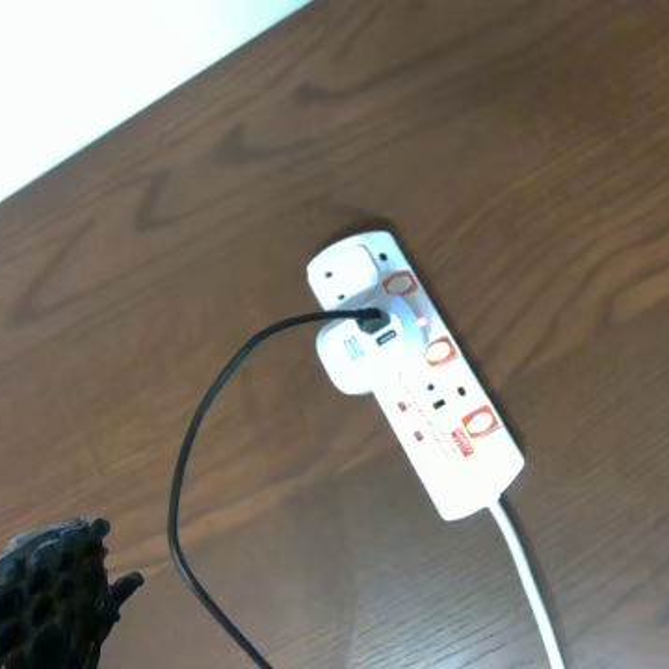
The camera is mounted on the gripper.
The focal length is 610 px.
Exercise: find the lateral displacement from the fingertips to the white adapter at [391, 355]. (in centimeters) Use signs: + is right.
0.3
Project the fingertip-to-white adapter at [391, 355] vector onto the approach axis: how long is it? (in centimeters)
27.1
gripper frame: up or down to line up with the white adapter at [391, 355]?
down
